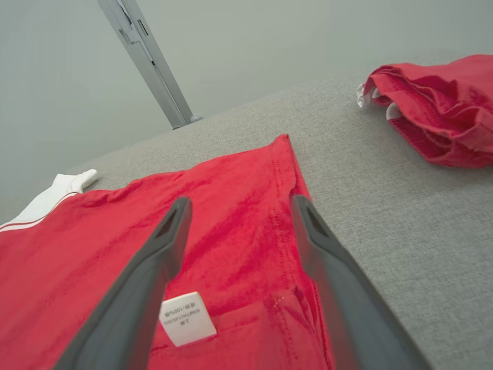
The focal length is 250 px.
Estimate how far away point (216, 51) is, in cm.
63.3
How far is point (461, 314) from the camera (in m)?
0.125
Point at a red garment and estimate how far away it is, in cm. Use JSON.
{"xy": [29, 284], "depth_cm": 24.9}
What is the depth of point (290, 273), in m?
0.166
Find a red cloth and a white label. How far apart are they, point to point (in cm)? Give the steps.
Red cloth: pixel (479, 103), depth: about 14.4 cm
White label: pixel (184, 317), depth: about 14.3 cm
Gap in the image plane: about 21.4 cm
Depth gap = 14.4 - 14.3 = 0.1 cm
Straight-line distance = sqrt(gap in the image plane^2 + depth gap^2) = sqrt(21.4^2 + 0.1^2) = 21.4 cm
